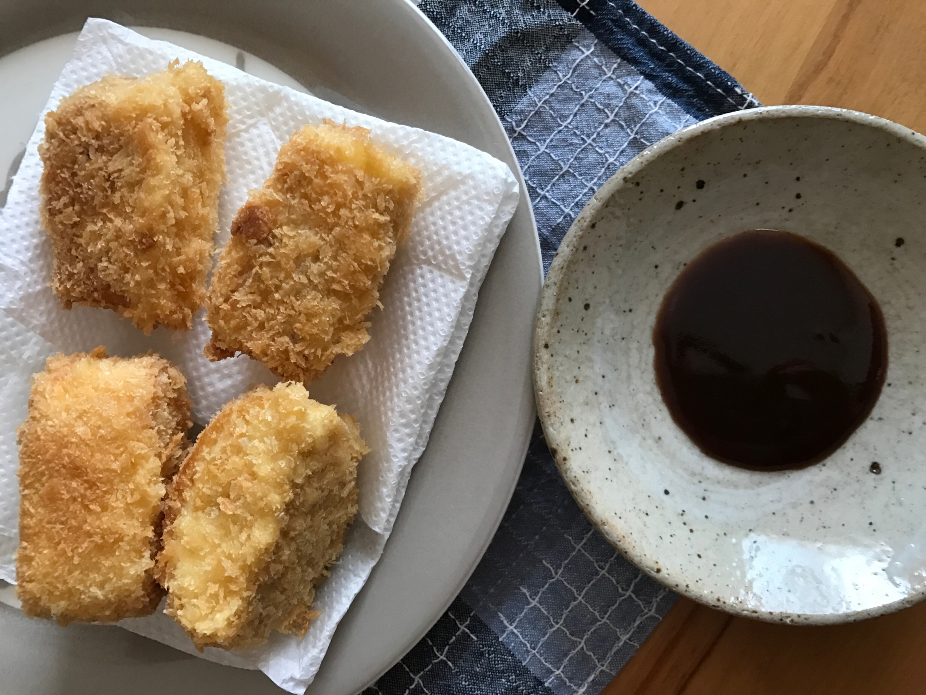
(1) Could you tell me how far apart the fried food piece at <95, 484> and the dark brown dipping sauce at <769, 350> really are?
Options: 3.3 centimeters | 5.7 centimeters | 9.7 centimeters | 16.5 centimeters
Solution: 16.5 centimeters
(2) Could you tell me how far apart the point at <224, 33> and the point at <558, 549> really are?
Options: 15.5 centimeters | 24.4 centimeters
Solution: 15.5 centimeters
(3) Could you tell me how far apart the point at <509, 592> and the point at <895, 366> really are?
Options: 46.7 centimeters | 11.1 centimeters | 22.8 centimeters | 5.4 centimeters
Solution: 11.1 centimeters
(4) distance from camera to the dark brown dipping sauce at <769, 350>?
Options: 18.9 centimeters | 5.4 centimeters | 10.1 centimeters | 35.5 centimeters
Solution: 18.9 centimeters
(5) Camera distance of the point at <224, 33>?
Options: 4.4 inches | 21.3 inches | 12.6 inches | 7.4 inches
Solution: 7.4 inches
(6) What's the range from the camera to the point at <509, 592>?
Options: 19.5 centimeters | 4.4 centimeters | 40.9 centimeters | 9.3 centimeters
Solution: 19.5 centimeters
